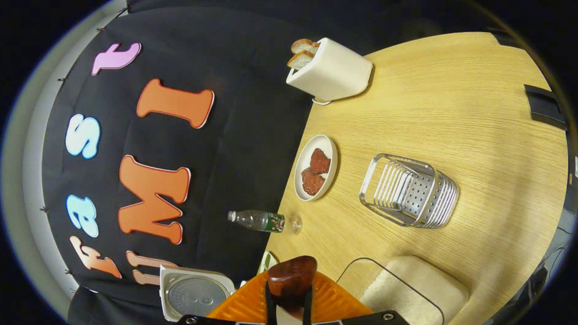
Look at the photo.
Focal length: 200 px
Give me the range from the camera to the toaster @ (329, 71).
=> approximately 37.7 centimeters
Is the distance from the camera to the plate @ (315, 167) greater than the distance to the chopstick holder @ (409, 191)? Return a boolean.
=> true
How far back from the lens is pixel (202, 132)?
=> approximately 64.4 centimeters
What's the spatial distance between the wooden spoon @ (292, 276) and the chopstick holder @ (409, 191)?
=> approximately 25.6 centimeters
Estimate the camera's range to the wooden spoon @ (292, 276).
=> approximately 8.9 centimeters
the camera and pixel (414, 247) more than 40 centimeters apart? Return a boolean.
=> false
